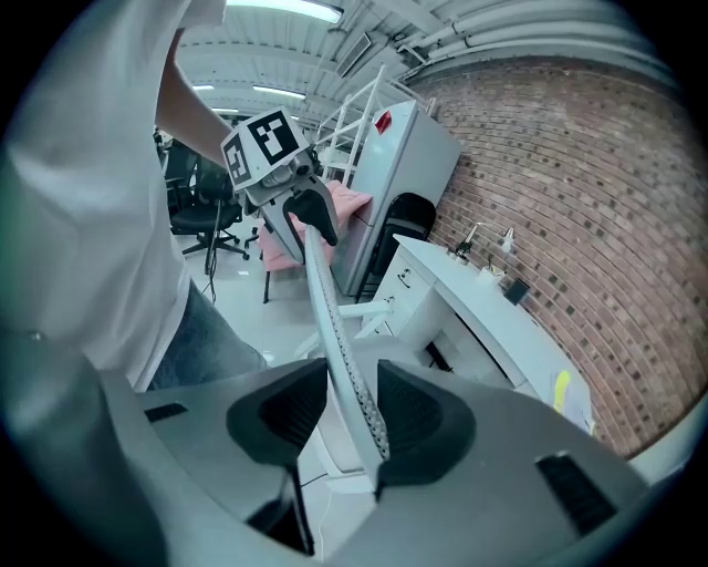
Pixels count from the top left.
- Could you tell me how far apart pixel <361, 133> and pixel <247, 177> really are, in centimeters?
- 152.3 cm
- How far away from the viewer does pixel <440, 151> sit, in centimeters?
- 91.0 cm
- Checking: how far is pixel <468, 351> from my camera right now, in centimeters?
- 87.8 cm
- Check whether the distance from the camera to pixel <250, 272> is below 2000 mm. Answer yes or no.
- yes
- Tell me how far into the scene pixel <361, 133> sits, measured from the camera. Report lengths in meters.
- 1.160 m
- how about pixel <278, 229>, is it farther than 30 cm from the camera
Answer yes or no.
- no
